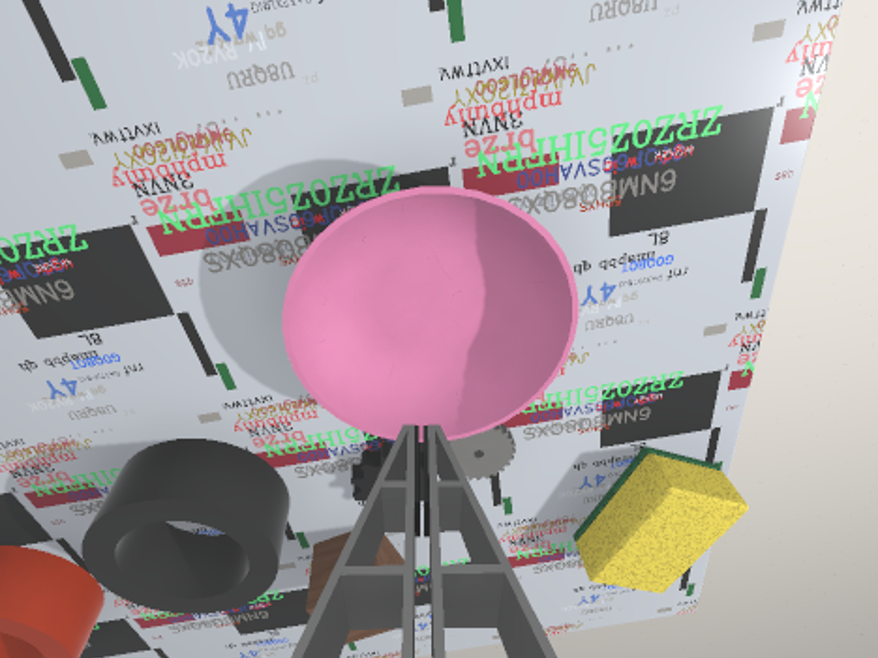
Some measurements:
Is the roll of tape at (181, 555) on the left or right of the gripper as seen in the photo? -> Left.
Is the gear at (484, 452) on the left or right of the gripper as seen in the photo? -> Right.
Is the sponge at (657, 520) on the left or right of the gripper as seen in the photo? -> Right.
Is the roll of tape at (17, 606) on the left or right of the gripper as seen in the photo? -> Left.
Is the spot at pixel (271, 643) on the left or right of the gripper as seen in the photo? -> Left.
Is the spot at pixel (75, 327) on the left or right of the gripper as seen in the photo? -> Left.
